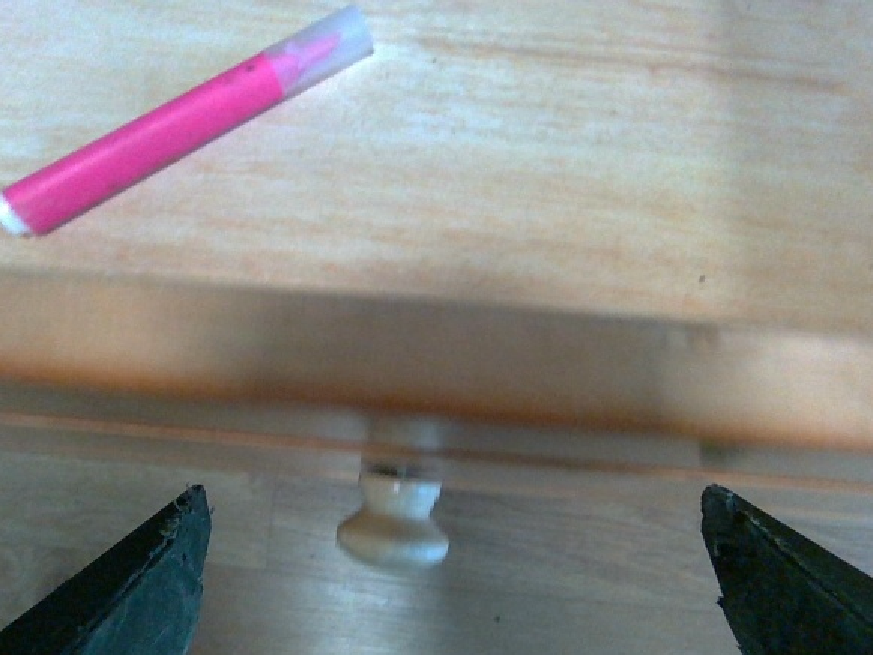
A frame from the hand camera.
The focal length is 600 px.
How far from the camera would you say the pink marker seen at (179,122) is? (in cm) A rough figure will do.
The pink marker seen at (179,122) sits about 18 cm away.

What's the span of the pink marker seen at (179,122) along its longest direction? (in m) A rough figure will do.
Maybe 0.13 m.

